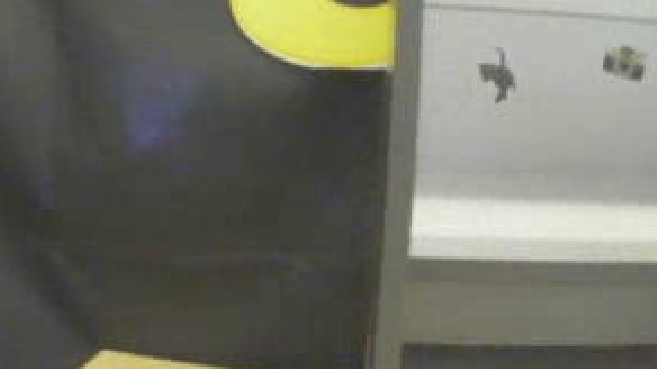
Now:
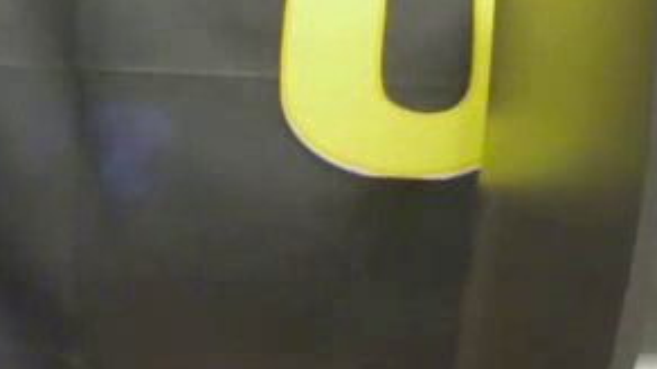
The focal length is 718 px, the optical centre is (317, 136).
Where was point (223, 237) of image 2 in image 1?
[180, 130]
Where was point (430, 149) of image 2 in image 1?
[365, 39]
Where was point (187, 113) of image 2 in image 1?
[151, 19]
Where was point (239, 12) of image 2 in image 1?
out of view
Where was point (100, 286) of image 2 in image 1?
[76, 181]
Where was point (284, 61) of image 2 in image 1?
out of view
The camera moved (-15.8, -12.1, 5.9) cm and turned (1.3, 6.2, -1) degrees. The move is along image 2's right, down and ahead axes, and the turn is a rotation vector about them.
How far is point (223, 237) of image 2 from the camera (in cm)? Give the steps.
Match in image 1: (180, 130)
Lens distortion: too large to triangulate
Depth ≈ 79.5 cm
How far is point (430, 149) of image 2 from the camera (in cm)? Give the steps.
Match in image 1: (365, 39)
Lens distortion: too large to triangulate
Depth ≈ 79.0 cm
